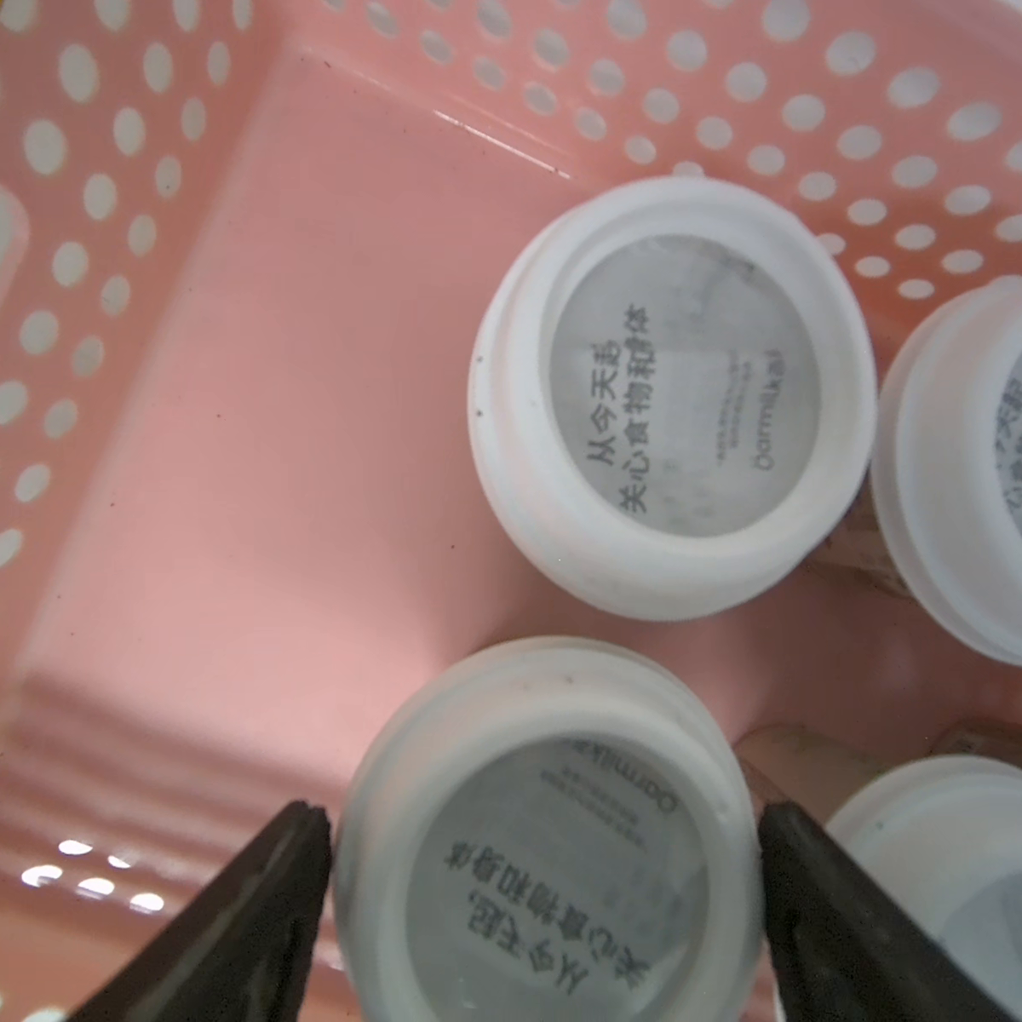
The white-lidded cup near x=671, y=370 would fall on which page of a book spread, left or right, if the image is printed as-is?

right

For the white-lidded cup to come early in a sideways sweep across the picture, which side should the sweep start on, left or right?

right

